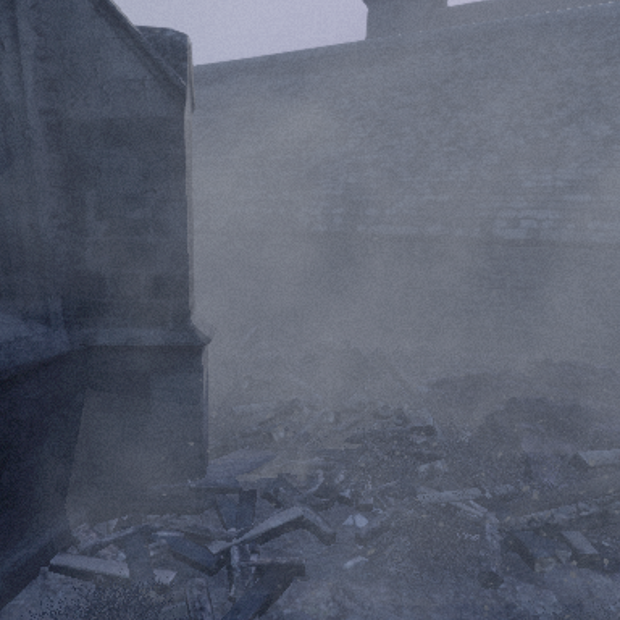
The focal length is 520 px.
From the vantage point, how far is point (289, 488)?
6.63 metres

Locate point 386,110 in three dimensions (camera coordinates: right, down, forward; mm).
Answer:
(2216, -6115, 17341)

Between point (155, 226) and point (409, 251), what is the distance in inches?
380

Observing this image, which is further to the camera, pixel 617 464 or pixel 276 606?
pixel 617 464

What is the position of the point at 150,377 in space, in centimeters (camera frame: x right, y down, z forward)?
(-184, 77, 566)

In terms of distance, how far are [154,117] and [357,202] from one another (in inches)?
406

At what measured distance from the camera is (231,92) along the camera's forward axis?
2101cm

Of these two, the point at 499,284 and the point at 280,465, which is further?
the point at 499,284

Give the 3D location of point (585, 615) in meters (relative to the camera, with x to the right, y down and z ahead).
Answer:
(2.39, 2.72, 4.70)

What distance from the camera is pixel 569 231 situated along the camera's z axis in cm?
1282

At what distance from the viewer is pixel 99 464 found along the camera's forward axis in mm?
5843

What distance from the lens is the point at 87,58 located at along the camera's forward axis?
5053 mm

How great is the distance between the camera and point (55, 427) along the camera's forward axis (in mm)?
5149

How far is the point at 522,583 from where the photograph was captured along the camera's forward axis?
550cm

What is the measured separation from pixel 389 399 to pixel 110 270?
19.7 ft

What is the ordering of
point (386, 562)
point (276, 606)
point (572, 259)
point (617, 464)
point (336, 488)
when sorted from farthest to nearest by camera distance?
point (572, 259) → point (617, 464) → point (336, 488) → point (386, 562) → point (276, 606)

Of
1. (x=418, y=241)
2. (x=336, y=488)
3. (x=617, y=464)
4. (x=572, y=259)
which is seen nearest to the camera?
(x=336, y=488)

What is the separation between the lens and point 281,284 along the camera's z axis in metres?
15.7

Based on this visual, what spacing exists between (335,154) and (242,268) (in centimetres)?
448

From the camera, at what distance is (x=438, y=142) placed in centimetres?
1569

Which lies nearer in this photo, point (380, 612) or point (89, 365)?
point (380, 612)

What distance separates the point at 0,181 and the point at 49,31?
149cm

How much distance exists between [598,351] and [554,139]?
552 centimetres
